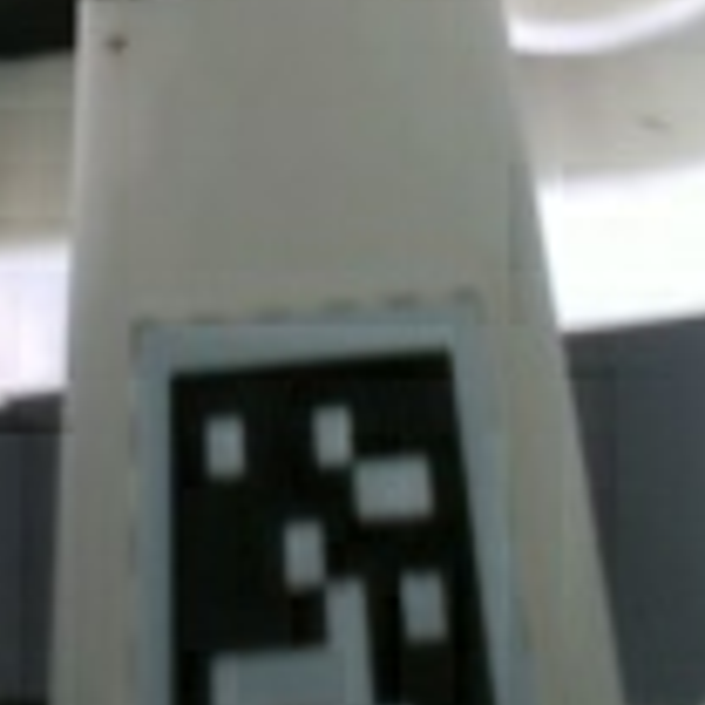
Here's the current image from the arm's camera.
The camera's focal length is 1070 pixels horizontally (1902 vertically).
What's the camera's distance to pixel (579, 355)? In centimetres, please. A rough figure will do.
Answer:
24 centimetres
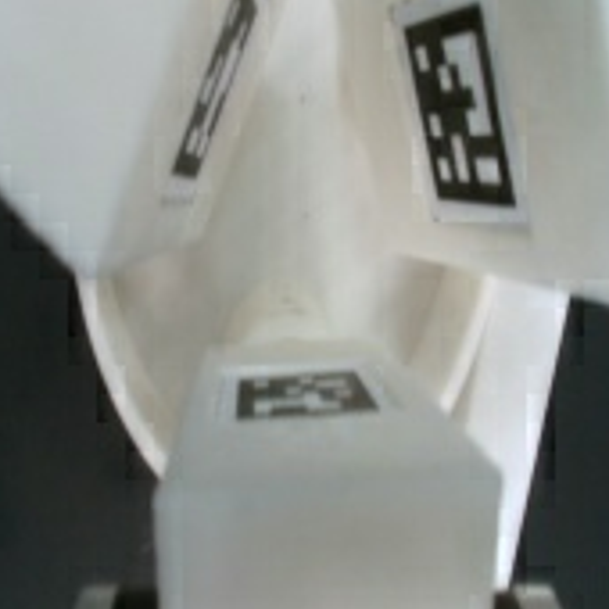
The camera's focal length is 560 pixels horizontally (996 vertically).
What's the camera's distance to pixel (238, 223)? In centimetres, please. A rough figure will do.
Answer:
15 centimetres
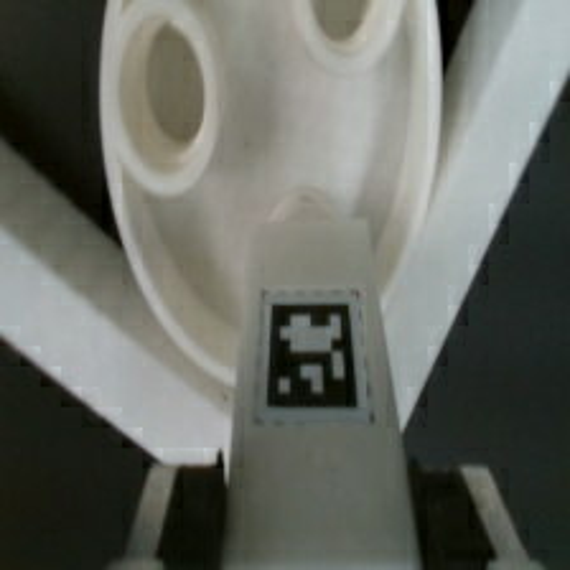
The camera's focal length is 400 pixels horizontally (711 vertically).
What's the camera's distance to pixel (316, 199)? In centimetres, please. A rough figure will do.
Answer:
15 centimetres
